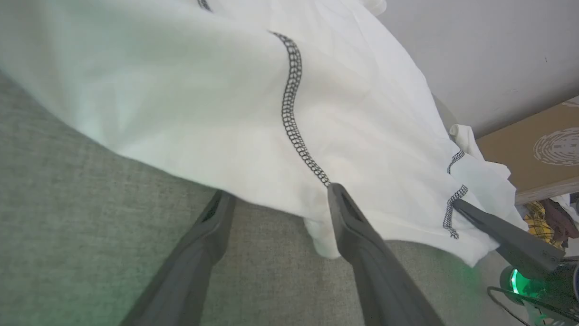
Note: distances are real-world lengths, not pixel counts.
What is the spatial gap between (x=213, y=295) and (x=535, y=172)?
3.706 ft

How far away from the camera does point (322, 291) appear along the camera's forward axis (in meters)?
0.12

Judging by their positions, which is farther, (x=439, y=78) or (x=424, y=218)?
(x=439, y=78)

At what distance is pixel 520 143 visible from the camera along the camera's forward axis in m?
0.82

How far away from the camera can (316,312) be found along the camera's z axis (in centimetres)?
11.7

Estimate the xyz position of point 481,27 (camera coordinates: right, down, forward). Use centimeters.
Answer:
(45.3, -32.2, 53.3)

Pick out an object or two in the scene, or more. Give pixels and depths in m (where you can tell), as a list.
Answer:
- cardboard box (548, 148): 0.755 m
- garment (225, 86)

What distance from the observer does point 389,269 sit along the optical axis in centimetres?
6.5

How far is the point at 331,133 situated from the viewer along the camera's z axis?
155 millimetres

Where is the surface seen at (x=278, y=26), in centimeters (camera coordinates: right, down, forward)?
(-0.9, -10.4, 18.1)

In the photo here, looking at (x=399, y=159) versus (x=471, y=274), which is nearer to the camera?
(x=399, y=159)

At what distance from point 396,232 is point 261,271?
0.336 feet

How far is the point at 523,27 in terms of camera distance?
536 mm

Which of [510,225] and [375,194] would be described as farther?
[510,225]

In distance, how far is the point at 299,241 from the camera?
4.94 inches

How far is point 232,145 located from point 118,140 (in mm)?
44

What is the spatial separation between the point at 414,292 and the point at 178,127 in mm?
101

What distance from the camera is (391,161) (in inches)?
7.29
